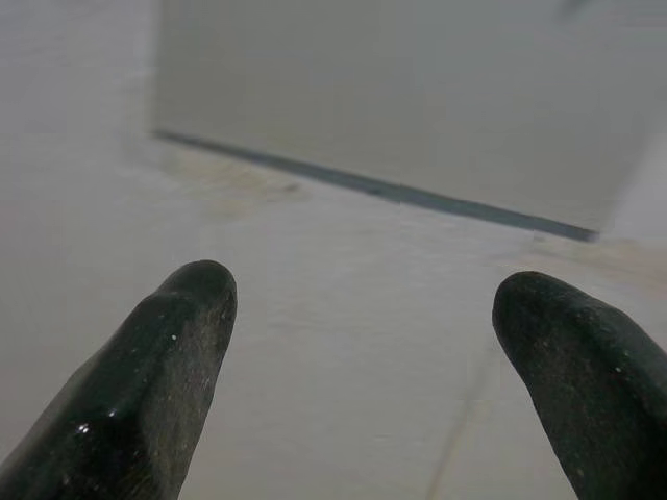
<question>What's the z-distance of pixel (610, 410) from the camera? Use a full sentence.</question>
<answer>Relative to the camera, pixel (610, 410) sits at a depth of 64mm.</answer>
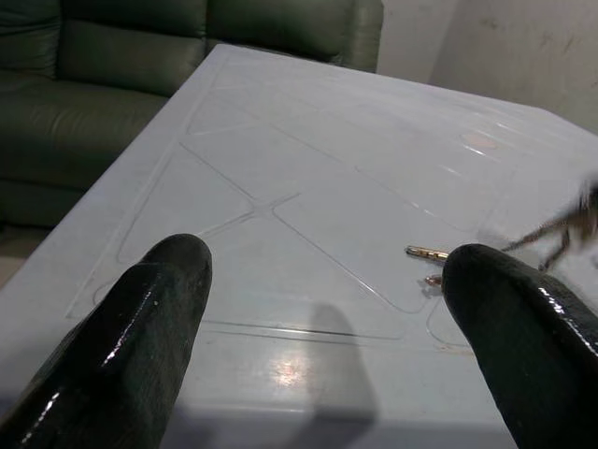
<question>What's the z-distance of pixel (320, 420) from the camera? Use a full sentence.</question>
<answer>Relative to the camera, pixel (320, 420) sits at a depth of 128mm.</answer>
